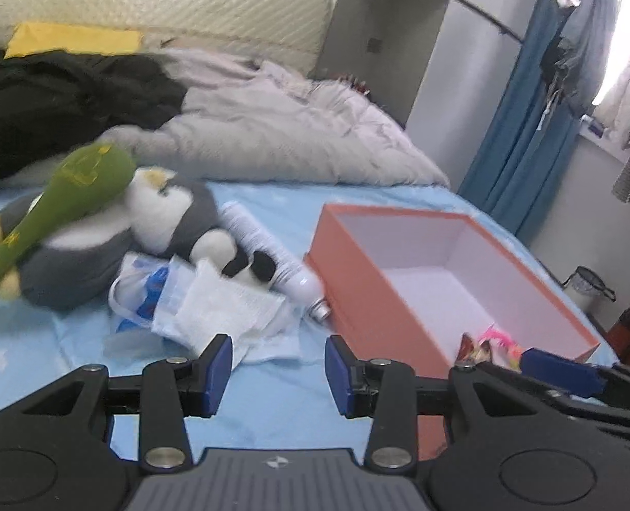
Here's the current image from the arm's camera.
Query: Depth reading at the spot at (505,197)?
(A) 221.3 cm
(B) 111.0 cm
Result: (A)
Query: Estimate the camera's range to the spot at (245,183).
(A) 73.5 cm
(B) 34.9 cm
Result: (A)
Query: What's the depth of the spot at (362,345) in this frame?
(A) 43.3 cm
(B) 21.8 cm
Result: (A)
Query: What's the depth of the spot at (365,58) in this frame?
(A) 208.6 cm
(B) 395.5 cm
(C) 749.7 cm
Result: (A)
Query: distance from camera to the spot at (468,170)?
(A) 143.1 cm
(B) 244.2 cm
Result: (B)
Query: I'd like the distance from the camera to the spot at (93,507).
(A) 4.1 cm
(B) 7.5 cm
Result: (A)
Query: What is the direct line distance between the spot at (365,58) and the spot at (362,345)?
(A) 211.2 cm
(B) 132.0 cm
(C) 82.6 cm
Result: (A)
Query: How far apart, point to point, are the spot at (505,197) and the spot at (470,243)?
(A) 391.8 cm
(B) 87.9 cm
(C) 185.6 cm
(D) 827.3 cm
Result: (C)
